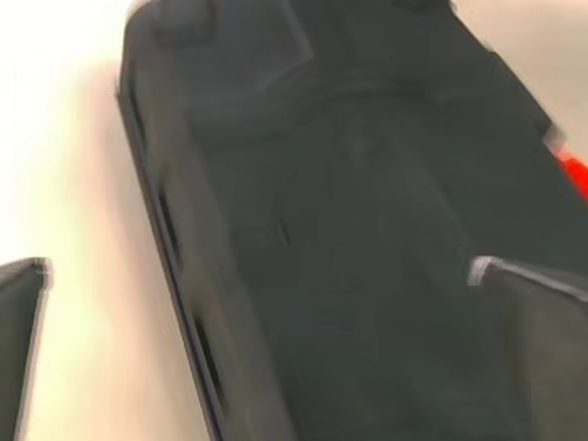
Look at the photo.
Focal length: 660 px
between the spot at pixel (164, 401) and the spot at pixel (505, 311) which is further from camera spot at pixel (164, 401)
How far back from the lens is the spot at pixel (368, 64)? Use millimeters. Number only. 253
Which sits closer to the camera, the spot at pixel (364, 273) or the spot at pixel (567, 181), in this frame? spot at pixel (364, 273)
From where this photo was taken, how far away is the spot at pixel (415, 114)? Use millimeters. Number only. 242
